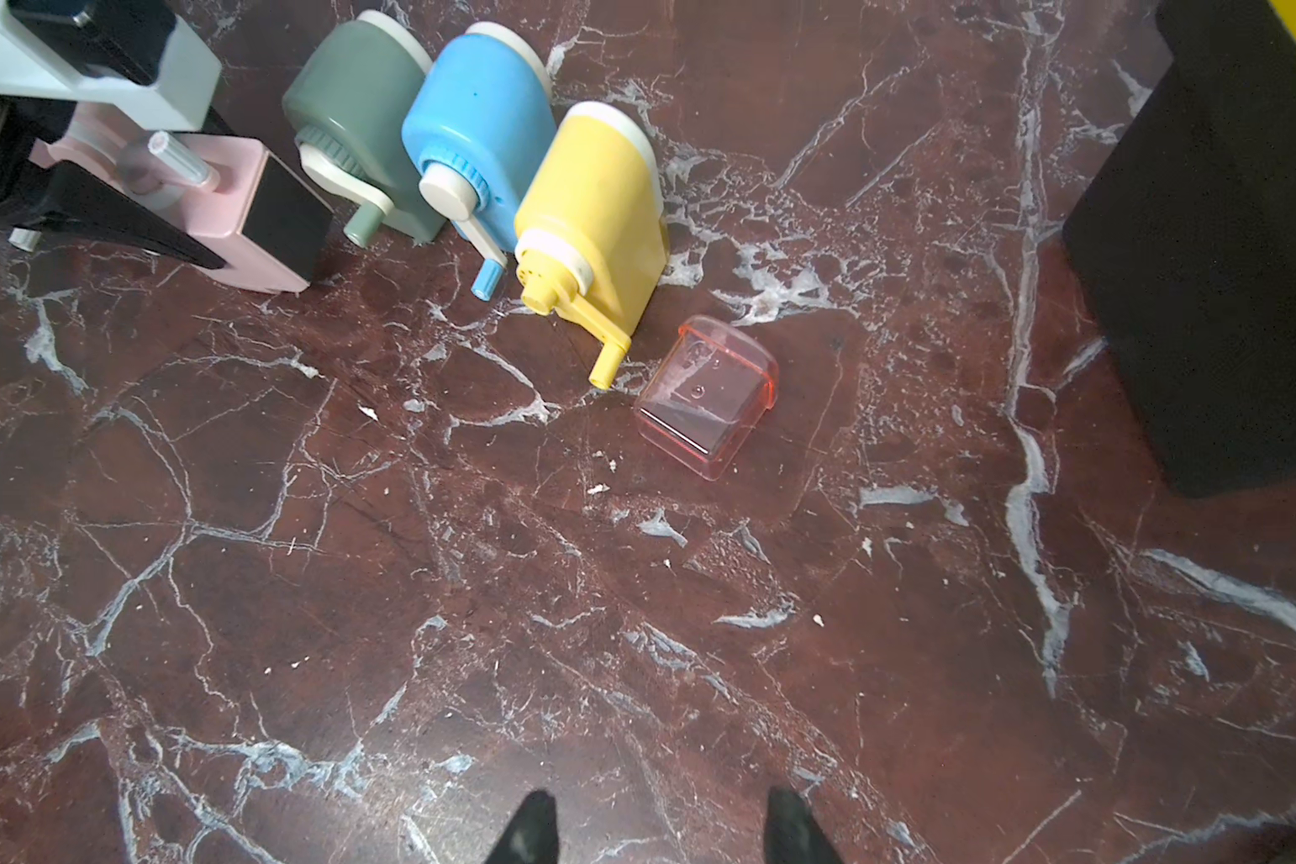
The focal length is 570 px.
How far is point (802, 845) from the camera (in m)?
0.08
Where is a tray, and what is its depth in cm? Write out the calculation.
Position in the image: (707, 397)
Endpoints: (661, 362), (754, 426)
Apparent span = √((754 − 661)² + (426 − 362)²) = 113 px
Actual span ≈ 5.4 cm
Depth = focal length × actual span ÷ apparent span = 570 × 5.4 ÷ 113 = 27.2 cm
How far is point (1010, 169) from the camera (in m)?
0.31
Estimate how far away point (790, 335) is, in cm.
30.1
